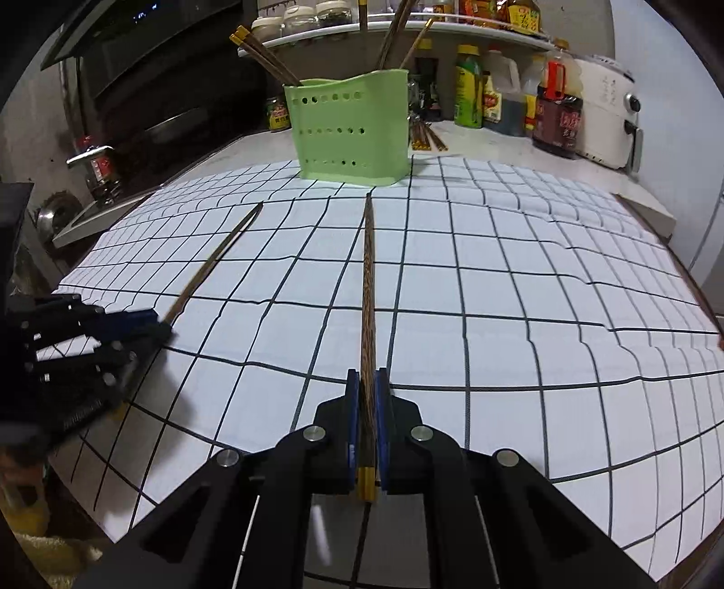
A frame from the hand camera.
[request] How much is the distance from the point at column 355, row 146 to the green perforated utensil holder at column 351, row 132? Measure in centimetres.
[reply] 1.8
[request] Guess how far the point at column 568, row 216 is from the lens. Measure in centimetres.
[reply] 23.5
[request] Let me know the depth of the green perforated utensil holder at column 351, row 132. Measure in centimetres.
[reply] 26.3
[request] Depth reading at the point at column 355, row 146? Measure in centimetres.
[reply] 27.1
